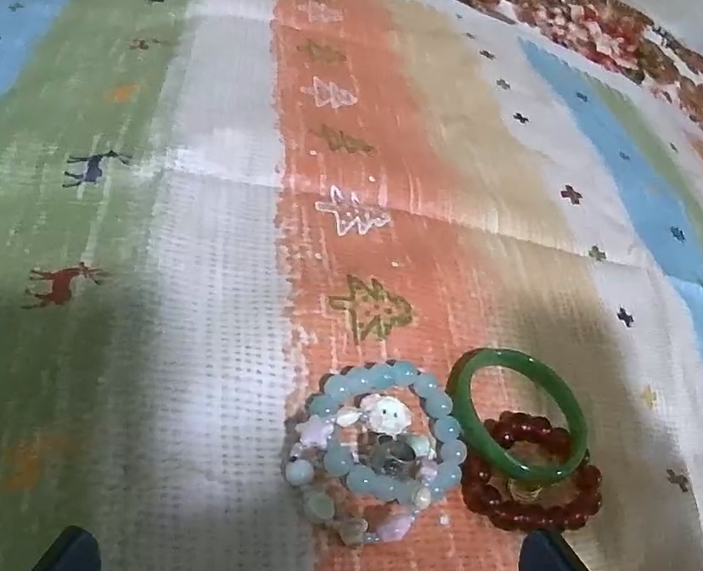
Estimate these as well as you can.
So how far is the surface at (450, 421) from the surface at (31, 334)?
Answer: ~7.3 in.
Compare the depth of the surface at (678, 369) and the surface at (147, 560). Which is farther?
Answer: The surface at (678, 369).
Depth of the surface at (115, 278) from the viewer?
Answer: ~8.5 in.
